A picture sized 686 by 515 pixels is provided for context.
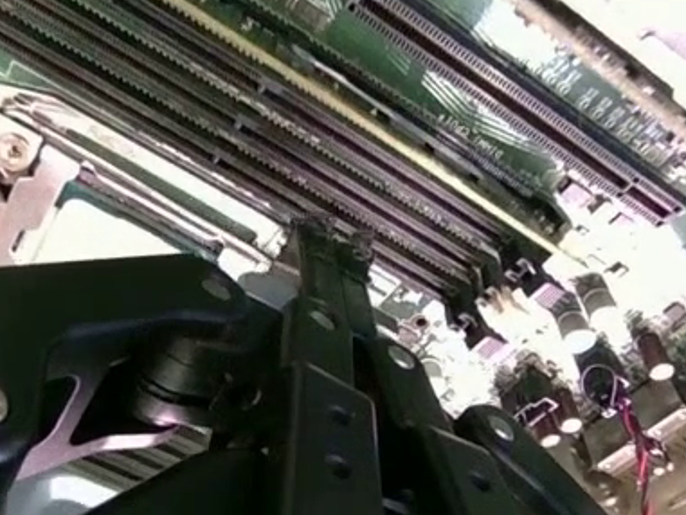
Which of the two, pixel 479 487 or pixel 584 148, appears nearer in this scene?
pixel 479 487

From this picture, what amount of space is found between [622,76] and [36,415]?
0.076m

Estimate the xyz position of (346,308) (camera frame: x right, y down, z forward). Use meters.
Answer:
(0.000, 0.009, 0.131)

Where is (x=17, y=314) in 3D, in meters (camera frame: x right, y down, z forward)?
(-0.039, 0.007, 0.082)

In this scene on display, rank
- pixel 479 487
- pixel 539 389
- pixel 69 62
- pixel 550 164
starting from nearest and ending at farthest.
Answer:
pixel 479 487
pixel 69 62
pixel 550 164
pixel 539 389

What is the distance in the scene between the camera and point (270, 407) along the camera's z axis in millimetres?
93

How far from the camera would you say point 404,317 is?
20.0 centimetres

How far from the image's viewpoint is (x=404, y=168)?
0.168m

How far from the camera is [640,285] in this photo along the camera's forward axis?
194 millimetres

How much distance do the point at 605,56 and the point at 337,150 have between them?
0.280 ft

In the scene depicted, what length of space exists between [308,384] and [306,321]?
0.072 ft

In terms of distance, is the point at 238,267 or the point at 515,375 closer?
the point at 238,267

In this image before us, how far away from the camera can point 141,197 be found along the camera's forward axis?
171 mm

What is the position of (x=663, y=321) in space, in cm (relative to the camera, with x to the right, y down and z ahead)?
(8.6, 1.8, 20.2)

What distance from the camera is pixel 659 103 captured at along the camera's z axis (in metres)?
0.091

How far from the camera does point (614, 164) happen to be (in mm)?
162

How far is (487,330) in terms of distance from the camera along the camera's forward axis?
0.591 ft

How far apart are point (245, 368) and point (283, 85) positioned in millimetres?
72

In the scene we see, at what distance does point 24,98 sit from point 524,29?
109 millimetres

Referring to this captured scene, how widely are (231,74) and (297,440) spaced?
9.8 cm

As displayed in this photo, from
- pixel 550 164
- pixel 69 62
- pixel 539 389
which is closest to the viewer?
pixel 69 62

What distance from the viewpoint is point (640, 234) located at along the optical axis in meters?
0.185

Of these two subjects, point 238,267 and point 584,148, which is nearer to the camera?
point 584,148
